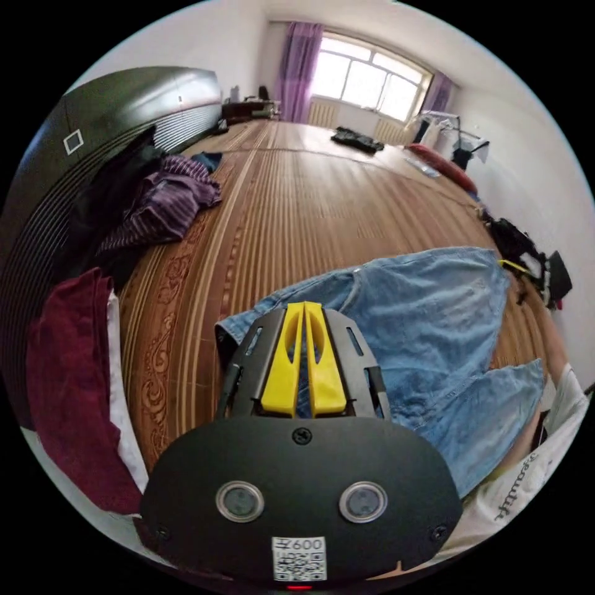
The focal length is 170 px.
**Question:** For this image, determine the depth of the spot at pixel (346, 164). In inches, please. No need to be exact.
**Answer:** 30

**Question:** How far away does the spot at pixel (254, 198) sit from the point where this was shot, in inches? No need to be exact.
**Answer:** 19

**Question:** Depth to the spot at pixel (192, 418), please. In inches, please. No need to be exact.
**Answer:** 9

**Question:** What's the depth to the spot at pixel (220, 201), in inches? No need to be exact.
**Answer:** 18

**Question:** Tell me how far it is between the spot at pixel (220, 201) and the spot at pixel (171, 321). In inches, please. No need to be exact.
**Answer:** 16

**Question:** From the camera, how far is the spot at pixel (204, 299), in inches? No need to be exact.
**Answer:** 13

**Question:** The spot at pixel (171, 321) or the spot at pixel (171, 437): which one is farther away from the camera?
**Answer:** spot at pixel (171, 321)

